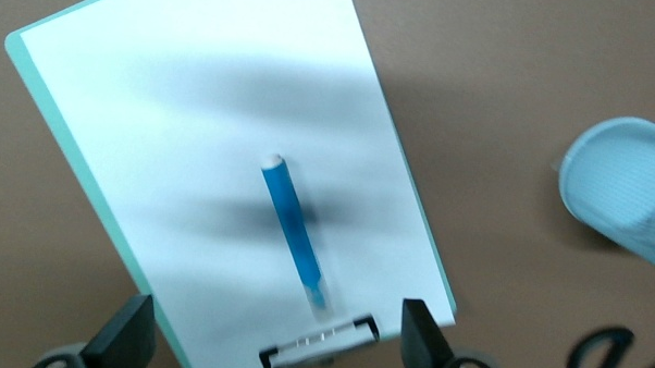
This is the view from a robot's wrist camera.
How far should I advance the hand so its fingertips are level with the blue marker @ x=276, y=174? ~0.127 meters
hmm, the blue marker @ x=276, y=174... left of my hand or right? Left
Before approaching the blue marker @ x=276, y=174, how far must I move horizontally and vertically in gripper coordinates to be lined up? Left 0.010 meters, then up 0.032 meters
